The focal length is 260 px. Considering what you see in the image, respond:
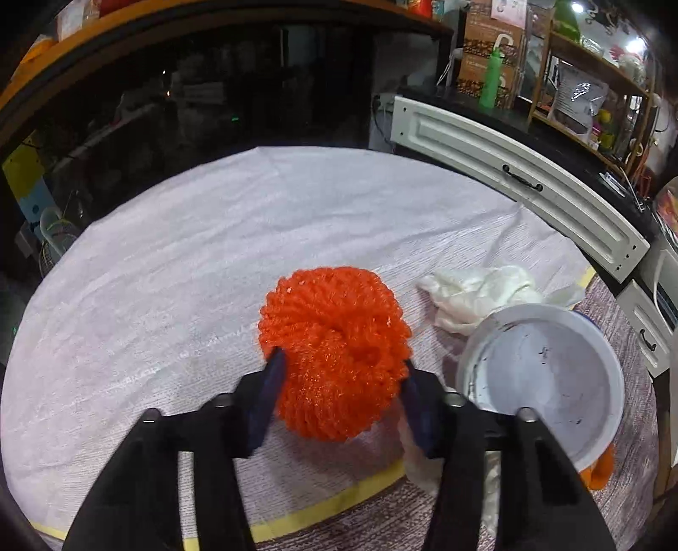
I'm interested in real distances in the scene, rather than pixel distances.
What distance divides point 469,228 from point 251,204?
0.213m

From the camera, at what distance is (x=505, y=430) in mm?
63

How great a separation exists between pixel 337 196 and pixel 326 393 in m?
0.195

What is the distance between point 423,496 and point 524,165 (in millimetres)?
663

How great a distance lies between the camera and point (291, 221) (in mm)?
223

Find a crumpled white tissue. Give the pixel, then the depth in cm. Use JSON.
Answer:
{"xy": [475, 297], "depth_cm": 13.5}

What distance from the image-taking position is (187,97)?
1.227 m

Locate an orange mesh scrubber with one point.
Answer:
(335, 322)

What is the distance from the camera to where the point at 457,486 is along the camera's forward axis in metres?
0.042

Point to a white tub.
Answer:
(551, 373)

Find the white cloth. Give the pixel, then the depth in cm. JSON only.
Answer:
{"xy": [191, 254], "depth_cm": 19.9}

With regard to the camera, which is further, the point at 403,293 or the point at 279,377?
the point at 403,293

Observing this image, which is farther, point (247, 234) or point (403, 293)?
point (247, 234)

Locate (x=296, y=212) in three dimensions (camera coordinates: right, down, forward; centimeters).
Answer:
(-3.9, -6.6, 23.0)

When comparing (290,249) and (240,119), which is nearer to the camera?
(290,249)

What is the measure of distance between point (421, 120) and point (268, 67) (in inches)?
41.43

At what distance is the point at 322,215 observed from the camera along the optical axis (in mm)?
228

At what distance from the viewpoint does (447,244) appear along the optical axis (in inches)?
8.16

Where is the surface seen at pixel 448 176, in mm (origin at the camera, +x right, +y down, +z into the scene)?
(136, -134, 283)

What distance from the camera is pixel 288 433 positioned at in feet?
0.396

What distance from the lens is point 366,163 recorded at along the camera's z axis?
0.955 feet
